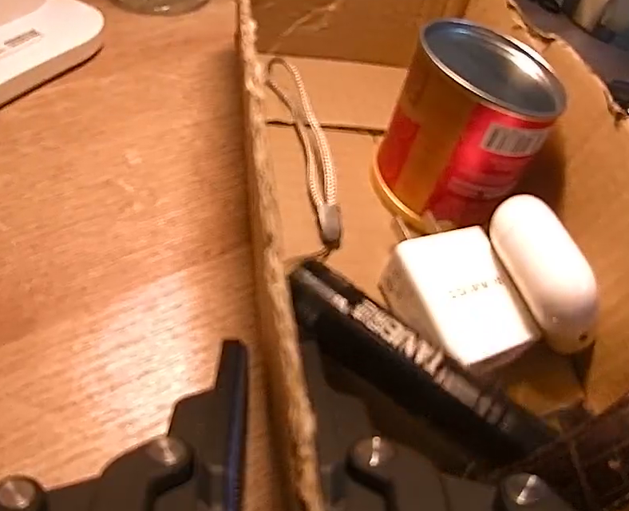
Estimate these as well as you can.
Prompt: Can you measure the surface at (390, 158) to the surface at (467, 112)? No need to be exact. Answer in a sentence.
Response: From the surface at (390, 158) to the surface at (467, 112) it is 4 cm.

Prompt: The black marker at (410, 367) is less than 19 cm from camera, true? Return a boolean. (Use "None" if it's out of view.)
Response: True

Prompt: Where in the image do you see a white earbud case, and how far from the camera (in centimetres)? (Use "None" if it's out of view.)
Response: (544, 270), 13 cm

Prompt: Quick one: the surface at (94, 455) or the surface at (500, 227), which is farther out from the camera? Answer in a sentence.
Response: When the surface at (500, 227) and the surface at (94, 455) are compared by camera distance, the farther is the surface at (500, 227).

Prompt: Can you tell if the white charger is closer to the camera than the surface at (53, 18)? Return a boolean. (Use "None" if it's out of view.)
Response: True

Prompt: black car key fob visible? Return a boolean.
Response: False

